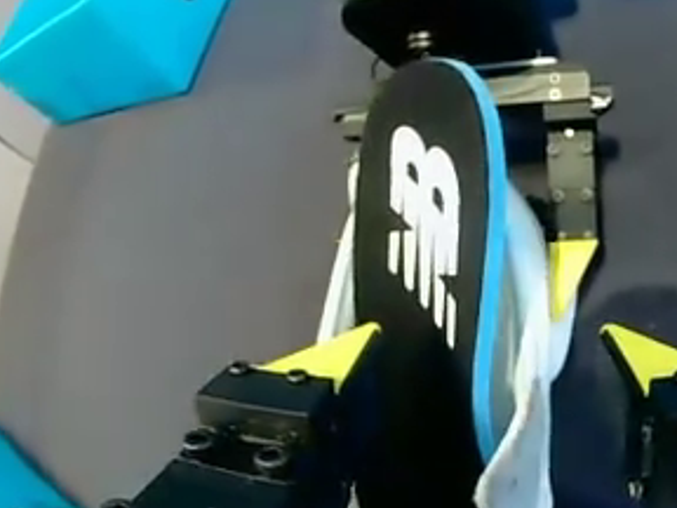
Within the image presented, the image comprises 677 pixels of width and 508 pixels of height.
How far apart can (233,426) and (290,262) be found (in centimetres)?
23.7

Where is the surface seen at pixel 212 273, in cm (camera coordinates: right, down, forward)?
(-9.2, 1.7, 35.6)

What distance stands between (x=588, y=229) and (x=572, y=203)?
13 mm

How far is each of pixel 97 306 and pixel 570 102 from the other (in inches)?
16.52

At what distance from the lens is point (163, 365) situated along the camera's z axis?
0.358m

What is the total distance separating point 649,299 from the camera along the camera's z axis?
0.206 m

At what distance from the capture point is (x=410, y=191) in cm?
15.1

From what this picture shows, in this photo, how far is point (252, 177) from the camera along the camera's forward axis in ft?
1.193

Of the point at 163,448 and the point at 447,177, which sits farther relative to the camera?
the point at 163,448

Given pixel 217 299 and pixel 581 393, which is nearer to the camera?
pixel 581 393

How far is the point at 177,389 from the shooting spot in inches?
13.56

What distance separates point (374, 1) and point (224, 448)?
146 millimetres

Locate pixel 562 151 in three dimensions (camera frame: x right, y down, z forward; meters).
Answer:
(0.093, -0.041, 0.188)

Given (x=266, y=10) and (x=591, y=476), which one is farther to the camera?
(x=266, y=10)

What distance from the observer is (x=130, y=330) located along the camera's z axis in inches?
15.30

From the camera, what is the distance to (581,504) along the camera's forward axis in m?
0.198

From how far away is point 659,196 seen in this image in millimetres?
215
